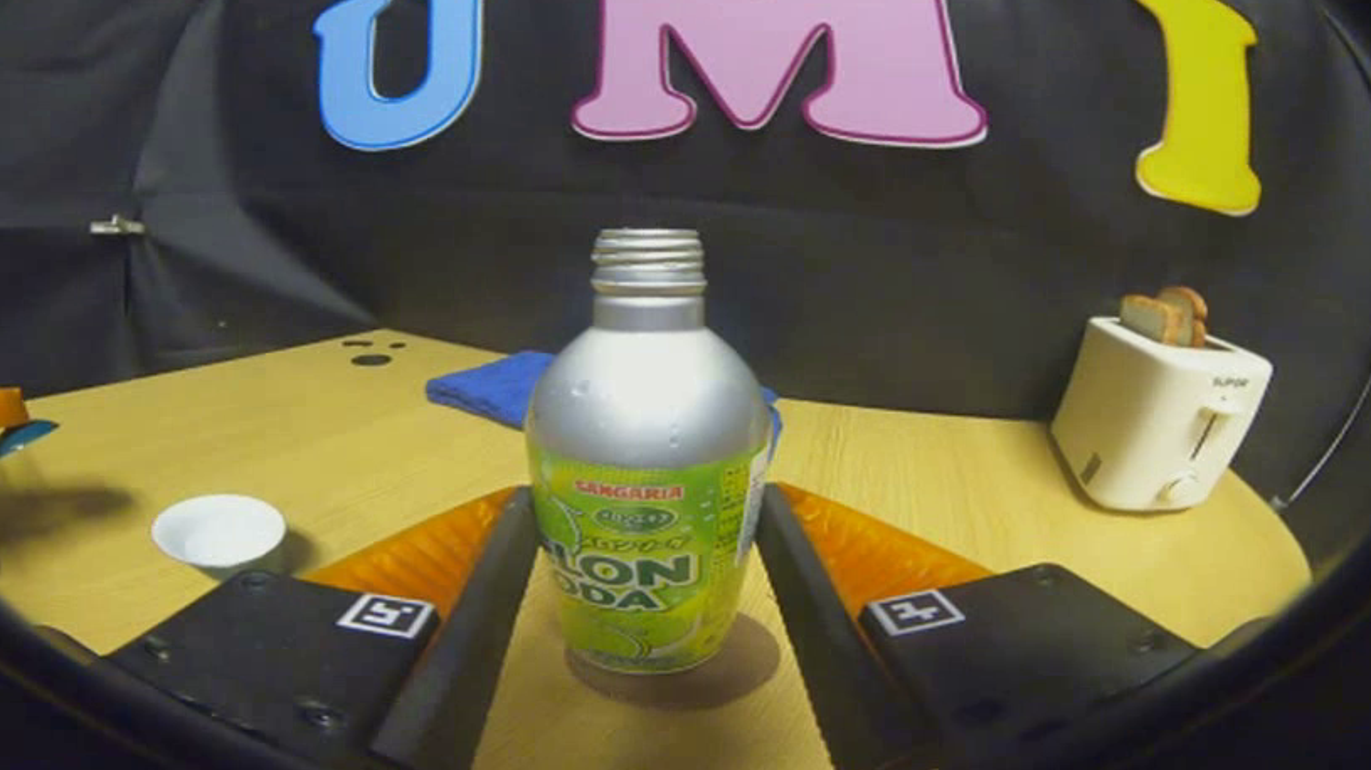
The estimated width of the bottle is 5.6 centimetres.
